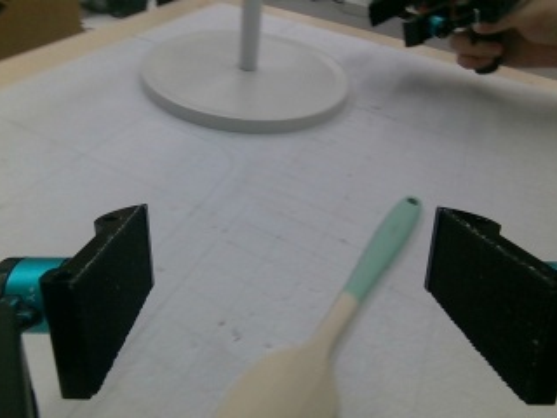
Operator: Estimate the camera's range to the surface at x=91, y=49. I need it in centimetres. Round it.
Robot: 40 centimetres
Operator: dist the surface at x=91, y=49 to the surface at x=213, y=131? I need it in centimetres. Round it.
Robot: 21 centimetres
Operator: what's the real distance the surface at x=185, y=93 to the surface at x=140, y=288
I need it in centimetres. Round it.
Robot: 27 centimetres
Operator: What's the distance to the surface at x=140, y=288 from the camera position? I need it in centimetres. Round it.
Robot: 9 centimetres
